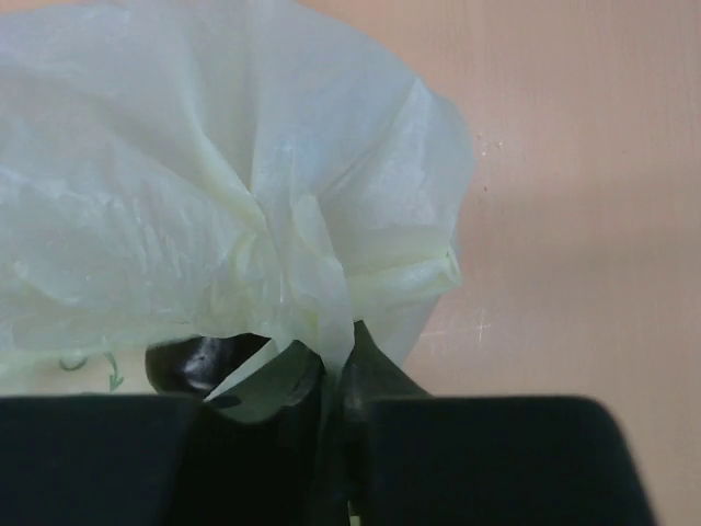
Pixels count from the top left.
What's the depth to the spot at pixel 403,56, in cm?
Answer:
19.9 cm
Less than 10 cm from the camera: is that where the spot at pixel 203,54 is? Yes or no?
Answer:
no
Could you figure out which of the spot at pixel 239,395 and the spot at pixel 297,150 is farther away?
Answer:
the spot at pixel 297,150
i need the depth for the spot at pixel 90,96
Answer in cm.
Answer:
17.6 cm
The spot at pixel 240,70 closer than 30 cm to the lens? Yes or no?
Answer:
yes
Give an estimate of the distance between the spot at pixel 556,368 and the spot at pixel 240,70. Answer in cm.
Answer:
20.1 cm
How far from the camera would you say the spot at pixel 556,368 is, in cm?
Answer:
21.6 cm
